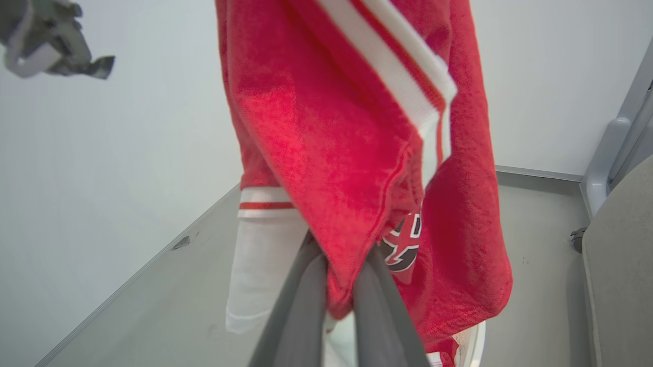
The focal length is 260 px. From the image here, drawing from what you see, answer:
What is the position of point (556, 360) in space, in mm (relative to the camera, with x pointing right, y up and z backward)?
(378, -291, -398)

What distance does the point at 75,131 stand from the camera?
48.0 centimetres

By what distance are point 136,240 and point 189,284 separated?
0.167m

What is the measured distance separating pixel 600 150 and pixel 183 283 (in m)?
1.042

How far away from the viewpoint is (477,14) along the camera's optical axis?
1.731ft

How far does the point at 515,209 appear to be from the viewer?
65.8cm

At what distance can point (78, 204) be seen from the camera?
510 millimetres

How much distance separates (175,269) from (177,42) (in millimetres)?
581

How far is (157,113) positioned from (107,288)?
16.62 inches

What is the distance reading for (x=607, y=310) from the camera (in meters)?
0.309

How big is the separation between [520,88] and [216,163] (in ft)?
2.633

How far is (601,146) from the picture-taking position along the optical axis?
54.6 cm

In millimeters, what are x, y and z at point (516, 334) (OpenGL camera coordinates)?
(335, -268, -441)

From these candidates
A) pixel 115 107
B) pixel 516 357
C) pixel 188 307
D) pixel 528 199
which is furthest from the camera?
pixel 528 199

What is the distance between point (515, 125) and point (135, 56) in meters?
0.880

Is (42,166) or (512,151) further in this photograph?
(512,151)

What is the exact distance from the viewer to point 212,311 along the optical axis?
58.9 centimetres

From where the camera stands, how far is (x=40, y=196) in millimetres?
457

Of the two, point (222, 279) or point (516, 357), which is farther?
point (222, 279)

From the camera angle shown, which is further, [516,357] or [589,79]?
[589,79]

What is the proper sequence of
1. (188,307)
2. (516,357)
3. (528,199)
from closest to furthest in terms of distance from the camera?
(516,357) < (188,307) < (528,199)

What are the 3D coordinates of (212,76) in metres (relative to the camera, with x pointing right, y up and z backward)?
(-0.311, 0.291, -0.701)

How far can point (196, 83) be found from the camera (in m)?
0.667
